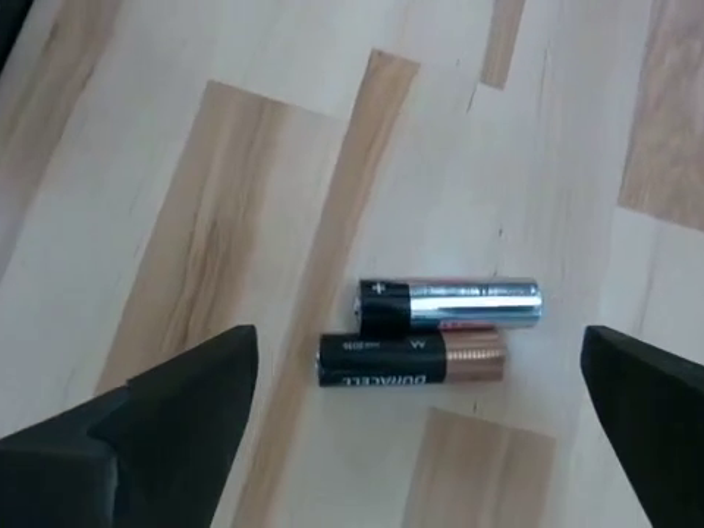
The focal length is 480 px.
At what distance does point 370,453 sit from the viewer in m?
0.13

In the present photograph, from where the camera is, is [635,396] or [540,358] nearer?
[635,396]

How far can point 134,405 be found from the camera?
0.07 metres

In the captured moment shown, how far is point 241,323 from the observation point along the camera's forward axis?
0.13 meters

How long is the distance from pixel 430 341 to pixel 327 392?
0.03m

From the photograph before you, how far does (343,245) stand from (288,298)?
0.02 m

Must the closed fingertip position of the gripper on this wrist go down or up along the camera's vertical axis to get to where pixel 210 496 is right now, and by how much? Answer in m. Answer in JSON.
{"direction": "down", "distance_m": 0.021}

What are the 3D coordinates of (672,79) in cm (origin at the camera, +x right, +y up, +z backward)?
(10.7, 6.2, -15.4)

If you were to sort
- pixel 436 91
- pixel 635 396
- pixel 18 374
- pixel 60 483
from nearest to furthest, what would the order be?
pixel 60 483 → pixel 635 396 → pixel 18 374 → pixel 436 91

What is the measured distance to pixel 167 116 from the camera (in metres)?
0.14

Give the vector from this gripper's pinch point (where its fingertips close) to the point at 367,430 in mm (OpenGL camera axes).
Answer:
(-11, -26, -21)

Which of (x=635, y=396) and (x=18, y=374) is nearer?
(x=635, y=396)

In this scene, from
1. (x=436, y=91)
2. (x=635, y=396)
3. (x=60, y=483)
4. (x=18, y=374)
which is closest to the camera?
(x=60, y=483)

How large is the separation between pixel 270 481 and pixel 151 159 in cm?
9.5

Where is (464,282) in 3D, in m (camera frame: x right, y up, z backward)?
(0.031, -0.005, -0.131)

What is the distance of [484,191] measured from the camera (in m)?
0.14

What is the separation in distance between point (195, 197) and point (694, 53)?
0.559 ft

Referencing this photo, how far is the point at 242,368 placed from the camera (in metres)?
0.10

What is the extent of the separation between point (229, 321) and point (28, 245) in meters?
0.06

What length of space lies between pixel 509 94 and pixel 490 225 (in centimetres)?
4.4

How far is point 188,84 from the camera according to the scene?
14.3 centimetres

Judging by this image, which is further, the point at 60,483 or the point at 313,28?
the point at 313,28

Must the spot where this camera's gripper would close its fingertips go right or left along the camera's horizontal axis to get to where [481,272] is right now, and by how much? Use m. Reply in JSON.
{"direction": "right", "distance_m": 0.023}

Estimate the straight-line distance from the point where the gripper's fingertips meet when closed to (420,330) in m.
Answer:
0.02

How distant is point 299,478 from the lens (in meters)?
0.13

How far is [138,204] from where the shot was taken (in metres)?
0.14

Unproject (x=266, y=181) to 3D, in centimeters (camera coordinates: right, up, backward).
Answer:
(-2.5, 2.4, -13.9)
